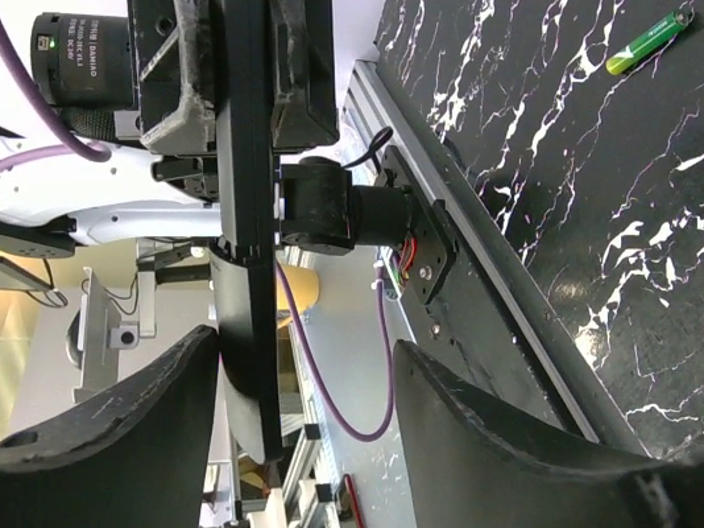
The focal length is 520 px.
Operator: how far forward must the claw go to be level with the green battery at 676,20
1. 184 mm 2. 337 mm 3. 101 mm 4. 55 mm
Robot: 1.
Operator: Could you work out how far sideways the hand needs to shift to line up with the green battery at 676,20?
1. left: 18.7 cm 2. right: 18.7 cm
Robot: 2.
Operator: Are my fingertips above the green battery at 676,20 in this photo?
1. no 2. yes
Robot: 1.
